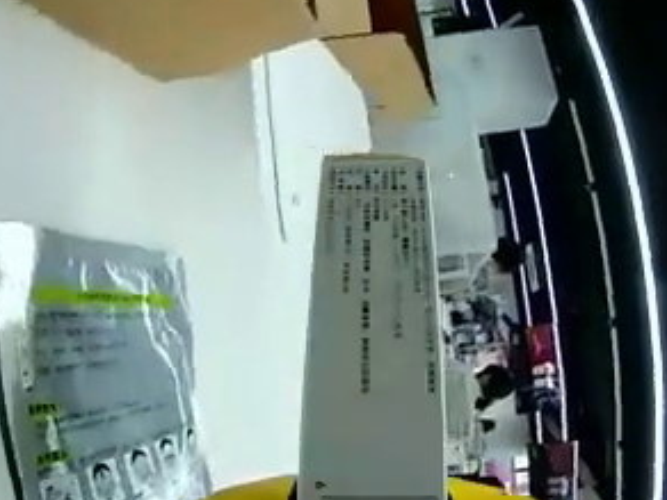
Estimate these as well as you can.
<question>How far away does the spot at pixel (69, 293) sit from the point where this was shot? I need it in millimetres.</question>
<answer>The spot at pixel (69, 293) sits about 157 mm away.</answer>
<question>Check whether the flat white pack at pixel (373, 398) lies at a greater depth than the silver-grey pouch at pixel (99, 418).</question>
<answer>no</answer>
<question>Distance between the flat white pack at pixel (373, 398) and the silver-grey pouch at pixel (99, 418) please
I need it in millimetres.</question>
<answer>I'd say 122 mm.</answer>
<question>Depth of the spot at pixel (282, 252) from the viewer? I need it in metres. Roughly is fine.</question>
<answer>Roughly 0.38 m from the viewpoint.</answer>
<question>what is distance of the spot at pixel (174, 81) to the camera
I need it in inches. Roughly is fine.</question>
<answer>About 10 in.</answer>
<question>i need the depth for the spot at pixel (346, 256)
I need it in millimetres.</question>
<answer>It's roughly 110 mm from the lens.</answer>
